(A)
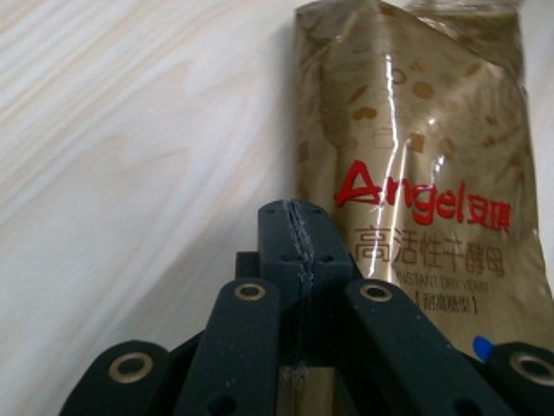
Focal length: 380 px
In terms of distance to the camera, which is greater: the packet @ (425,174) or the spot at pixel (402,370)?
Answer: The packet @ (425,174).
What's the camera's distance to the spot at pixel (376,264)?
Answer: Around 0.089 metres.
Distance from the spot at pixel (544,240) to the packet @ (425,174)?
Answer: Around 0.085 metres.
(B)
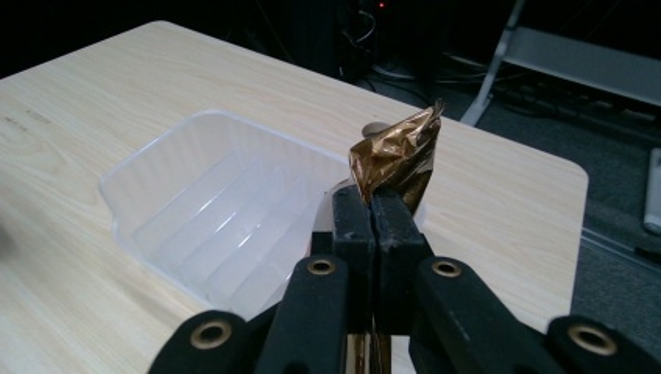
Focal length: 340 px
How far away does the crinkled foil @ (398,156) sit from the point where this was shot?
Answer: Around 0.110 metres.
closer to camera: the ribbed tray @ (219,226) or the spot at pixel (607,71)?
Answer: The ribbed tray @ (219,226).
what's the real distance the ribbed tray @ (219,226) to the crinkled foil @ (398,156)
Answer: Around 0.277 metres.
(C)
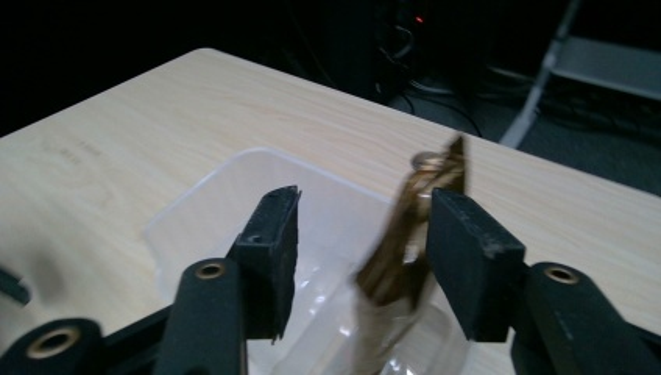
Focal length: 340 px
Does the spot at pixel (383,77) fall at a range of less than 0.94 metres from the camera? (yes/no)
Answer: No.
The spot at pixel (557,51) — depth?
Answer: Around 1.361 metres.
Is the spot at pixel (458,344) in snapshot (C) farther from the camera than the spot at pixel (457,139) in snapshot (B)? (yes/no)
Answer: No.
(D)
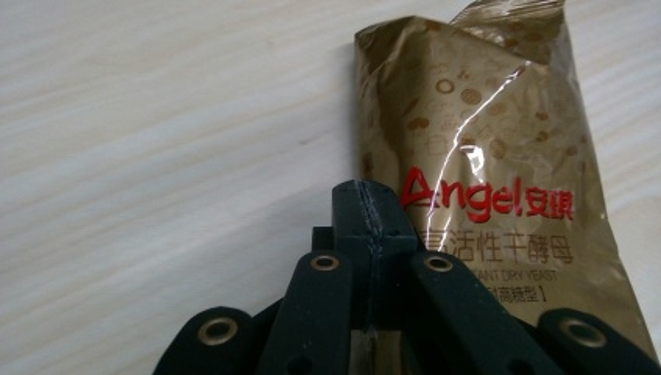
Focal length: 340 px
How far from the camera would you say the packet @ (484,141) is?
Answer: Around 0.093 metres.
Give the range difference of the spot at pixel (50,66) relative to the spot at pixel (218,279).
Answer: Around 0.029 metres.
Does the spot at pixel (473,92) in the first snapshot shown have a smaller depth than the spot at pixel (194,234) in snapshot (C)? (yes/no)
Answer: Yes.
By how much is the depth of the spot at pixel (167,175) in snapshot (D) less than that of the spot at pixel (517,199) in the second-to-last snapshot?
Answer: 0.239 metres.
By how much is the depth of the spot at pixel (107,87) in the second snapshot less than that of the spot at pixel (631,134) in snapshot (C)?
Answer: 1.029 metres.
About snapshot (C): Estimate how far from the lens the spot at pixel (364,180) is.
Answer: Around 0.403 metres.
